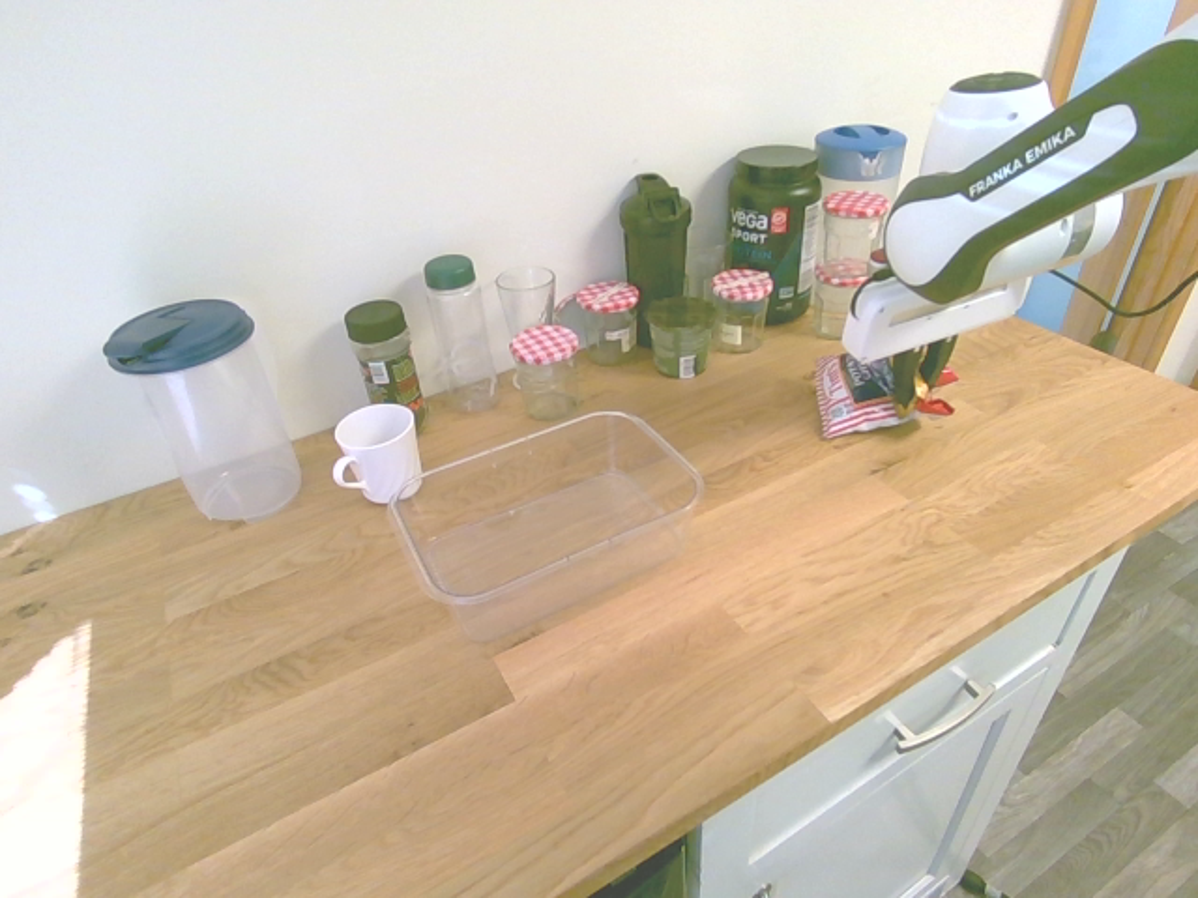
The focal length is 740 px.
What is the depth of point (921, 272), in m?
0.563
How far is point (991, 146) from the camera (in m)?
0.597
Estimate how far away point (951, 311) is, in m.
0.739
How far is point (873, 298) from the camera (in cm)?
70.6
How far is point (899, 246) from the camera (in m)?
0.573
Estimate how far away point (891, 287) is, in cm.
70.9
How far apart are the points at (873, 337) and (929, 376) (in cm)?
14.2
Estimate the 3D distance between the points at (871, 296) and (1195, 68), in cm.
33.7
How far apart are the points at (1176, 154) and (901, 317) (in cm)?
32.6
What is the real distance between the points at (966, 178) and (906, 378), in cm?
31.5
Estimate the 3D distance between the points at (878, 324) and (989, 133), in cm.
18.6
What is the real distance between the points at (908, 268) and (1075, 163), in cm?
14.3
